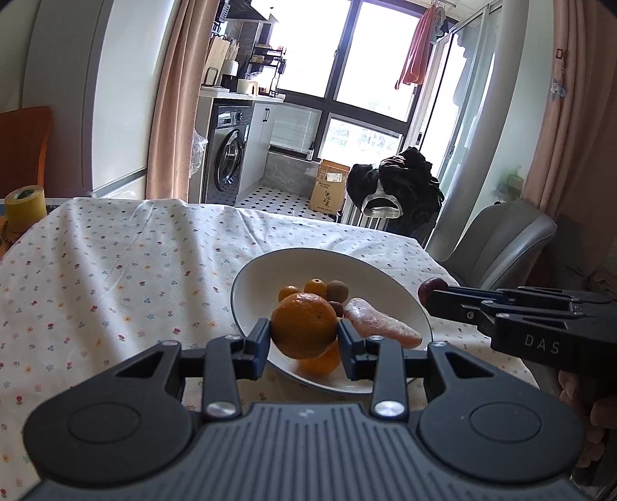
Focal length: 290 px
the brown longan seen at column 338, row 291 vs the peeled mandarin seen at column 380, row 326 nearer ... the peeled mandarin
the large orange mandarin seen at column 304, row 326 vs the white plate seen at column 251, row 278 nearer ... the large orange mandarin
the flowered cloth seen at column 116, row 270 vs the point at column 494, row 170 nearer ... the flowered cloth seen at column 116, row 270
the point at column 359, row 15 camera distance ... 195.4 centimeters
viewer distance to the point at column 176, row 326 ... 24.8 centimeters
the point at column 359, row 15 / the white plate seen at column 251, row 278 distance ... 290.1 centimeters
